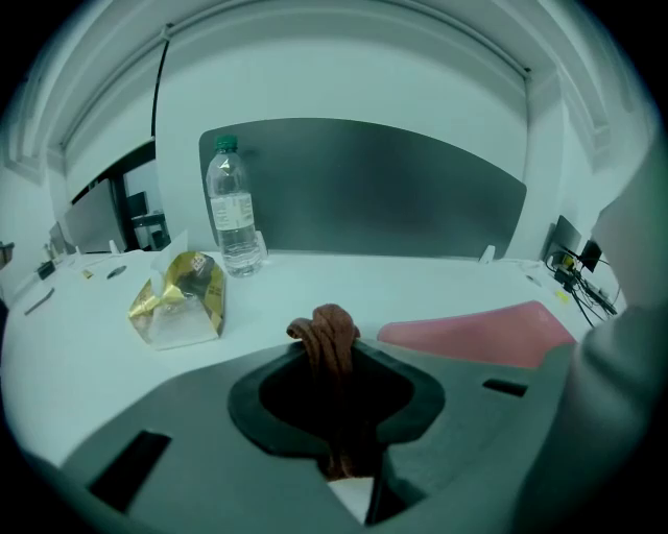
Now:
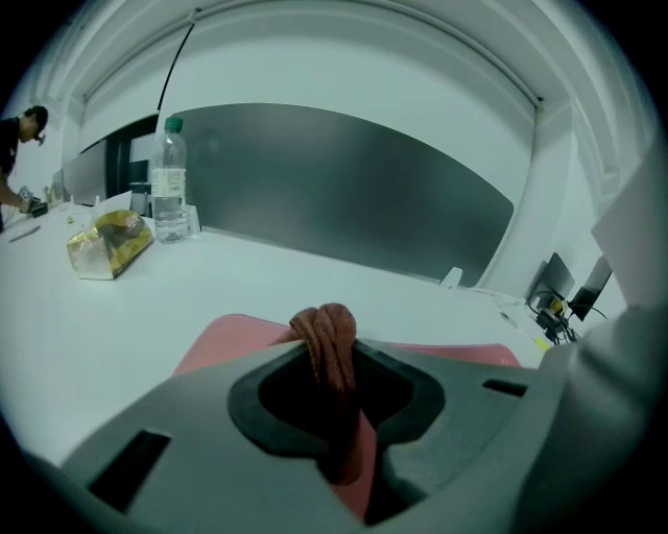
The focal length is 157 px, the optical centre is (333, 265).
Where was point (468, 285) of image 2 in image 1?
[498, 257]
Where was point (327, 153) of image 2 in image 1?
[394, 168]
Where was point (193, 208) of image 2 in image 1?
[259, 232]
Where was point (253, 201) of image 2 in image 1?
[327, 218]
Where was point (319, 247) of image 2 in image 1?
[389, 249]
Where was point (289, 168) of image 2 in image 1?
[362, 183]
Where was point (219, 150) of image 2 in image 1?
[282, 169]
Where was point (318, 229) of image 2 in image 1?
[388, 234]
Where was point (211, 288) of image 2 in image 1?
hidden
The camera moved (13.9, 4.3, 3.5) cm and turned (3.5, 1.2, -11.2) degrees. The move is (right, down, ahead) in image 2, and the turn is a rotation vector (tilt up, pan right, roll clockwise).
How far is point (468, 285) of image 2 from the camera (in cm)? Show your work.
Same point in image 1: (498, 257)
Lens distortion: too large to triangulate
Depth by eye ≈ 33.4 cm
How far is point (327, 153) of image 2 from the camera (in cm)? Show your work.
Same point in image 1: (394, 168)
Lens distortion: too large to triangulate
Depth by eye ≈ 21.4 cm
